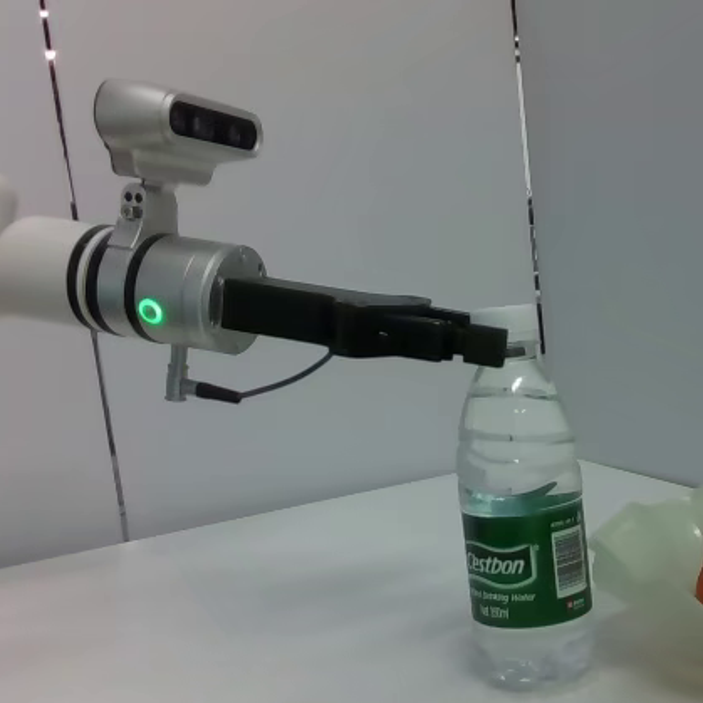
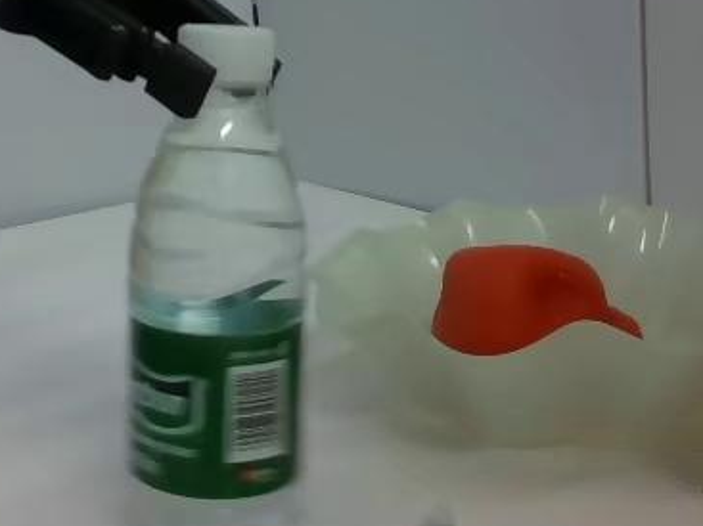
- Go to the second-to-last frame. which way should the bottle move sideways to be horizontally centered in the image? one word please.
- left
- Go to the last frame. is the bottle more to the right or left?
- left
